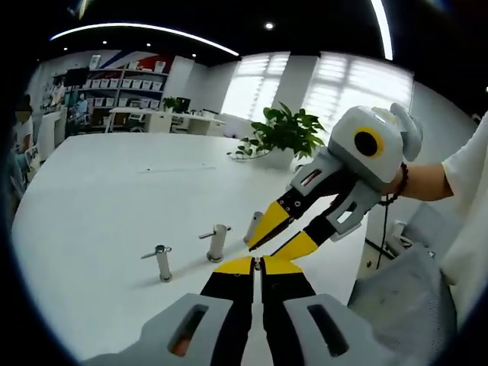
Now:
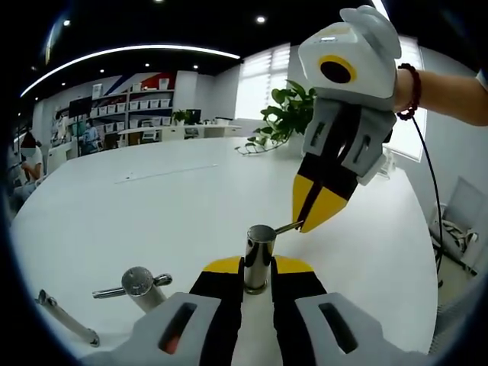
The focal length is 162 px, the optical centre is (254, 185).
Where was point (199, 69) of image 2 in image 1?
[196, 58]
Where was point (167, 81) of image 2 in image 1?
[163, 64]
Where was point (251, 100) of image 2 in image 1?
[239, 98]
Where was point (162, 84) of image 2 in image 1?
[158, 66]
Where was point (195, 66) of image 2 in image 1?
[193, 55]
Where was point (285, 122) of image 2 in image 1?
[270, 138]
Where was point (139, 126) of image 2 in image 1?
[127, 105]
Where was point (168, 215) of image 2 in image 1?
[193, 202]
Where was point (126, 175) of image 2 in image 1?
[145, 166]
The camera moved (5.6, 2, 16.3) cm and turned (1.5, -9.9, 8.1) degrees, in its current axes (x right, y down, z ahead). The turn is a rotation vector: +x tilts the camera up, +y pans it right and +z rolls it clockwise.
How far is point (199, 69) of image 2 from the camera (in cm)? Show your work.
In image 1: (196, 58)
Lens distortion: too large to triangulate
Estimated depth ≈ 417.7 cm
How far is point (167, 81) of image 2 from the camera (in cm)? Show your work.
In image 1: (163, 64)
Lens distortion: too large to triangulate
Estimated depth ≈ 370.2 cm
